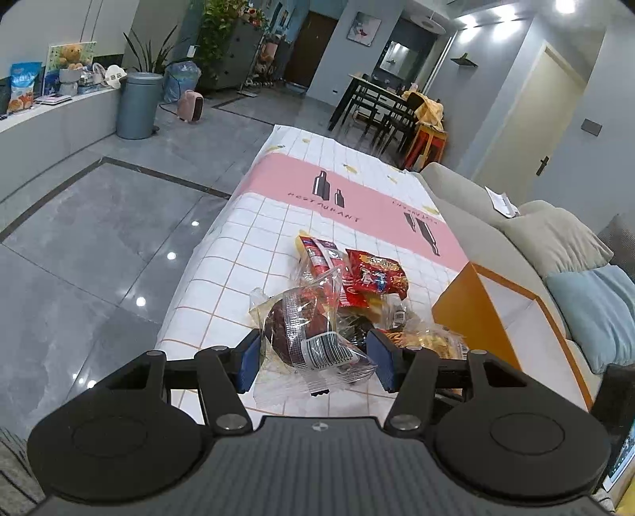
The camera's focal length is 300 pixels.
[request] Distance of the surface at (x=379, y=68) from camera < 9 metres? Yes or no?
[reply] Yes
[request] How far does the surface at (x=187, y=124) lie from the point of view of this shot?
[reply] 1.83 metres
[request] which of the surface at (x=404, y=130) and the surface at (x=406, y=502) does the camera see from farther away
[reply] The surface at (x=404, y=130)
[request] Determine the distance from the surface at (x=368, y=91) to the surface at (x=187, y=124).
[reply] 2.83 metres
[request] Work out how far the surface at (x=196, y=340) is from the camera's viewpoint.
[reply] 0.30 metres
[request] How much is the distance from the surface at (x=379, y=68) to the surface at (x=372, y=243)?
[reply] 5.31 metres
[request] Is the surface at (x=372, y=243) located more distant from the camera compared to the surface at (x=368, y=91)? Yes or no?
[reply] No
